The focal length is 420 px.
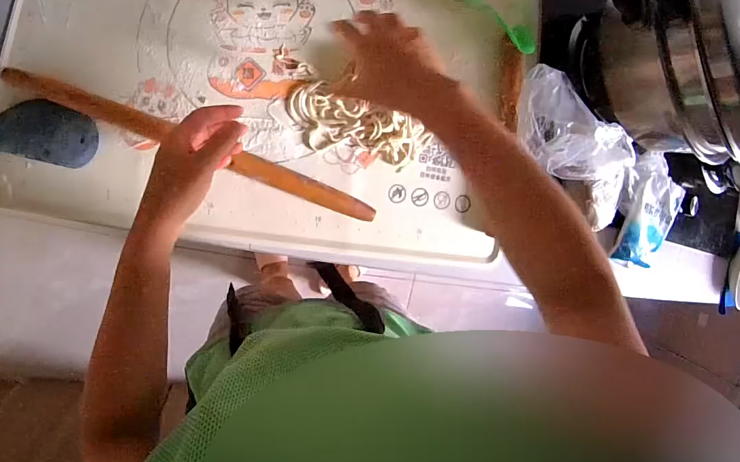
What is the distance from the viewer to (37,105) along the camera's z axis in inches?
14.71

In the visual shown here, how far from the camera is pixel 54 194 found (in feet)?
1.33

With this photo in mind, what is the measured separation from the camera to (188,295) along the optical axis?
3.863 feet

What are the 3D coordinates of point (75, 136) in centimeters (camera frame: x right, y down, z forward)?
(-34.2, -11.2, 39.5)

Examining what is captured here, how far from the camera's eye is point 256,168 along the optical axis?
0.44 m

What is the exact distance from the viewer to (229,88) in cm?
43.9

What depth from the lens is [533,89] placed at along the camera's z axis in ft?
1.59

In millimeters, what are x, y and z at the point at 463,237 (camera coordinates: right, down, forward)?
(125, 9, 547)

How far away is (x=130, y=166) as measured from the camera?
1.392 feet

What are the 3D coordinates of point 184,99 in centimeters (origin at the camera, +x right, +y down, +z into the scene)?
(-20.7, -15.0, 42.6)

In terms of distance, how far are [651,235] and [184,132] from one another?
27.74 inches

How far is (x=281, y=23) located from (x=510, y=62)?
29.8cm

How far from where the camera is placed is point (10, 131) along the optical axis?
36.7 cm

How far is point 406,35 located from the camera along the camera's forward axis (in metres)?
0.36
